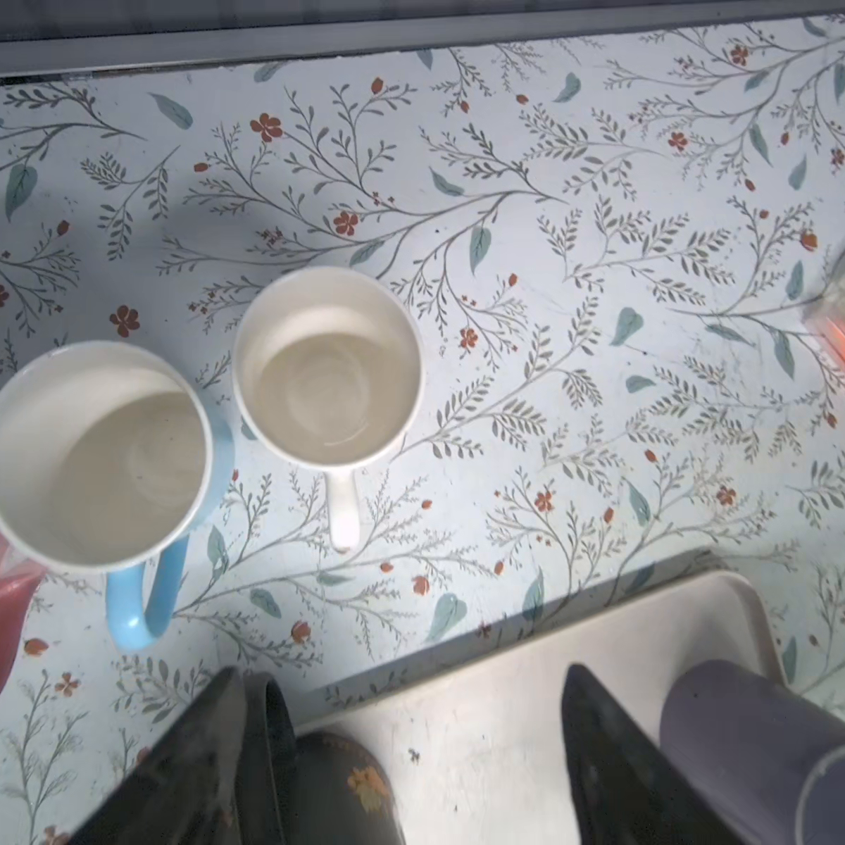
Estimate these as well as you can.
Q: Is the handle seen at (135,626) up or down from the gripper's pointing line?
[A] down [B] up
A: A
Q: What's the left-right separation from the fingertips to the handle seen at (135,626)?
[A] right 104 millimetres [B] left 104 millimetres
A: B
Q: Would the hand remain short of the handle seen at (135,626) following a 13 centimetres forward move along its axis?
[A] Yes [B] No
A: B
